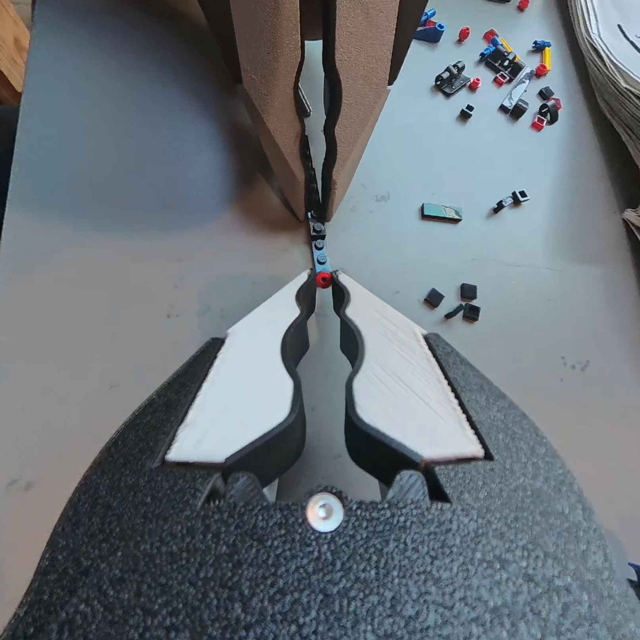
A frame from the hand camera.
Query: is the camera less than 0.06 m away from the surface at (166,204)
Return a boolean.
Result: False
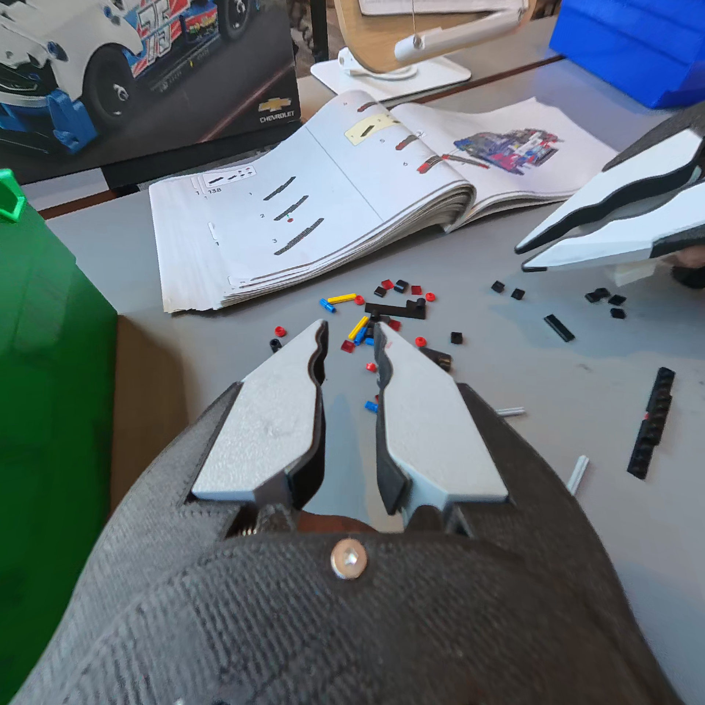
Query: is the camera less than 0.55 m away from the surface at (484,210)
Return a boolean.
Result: True
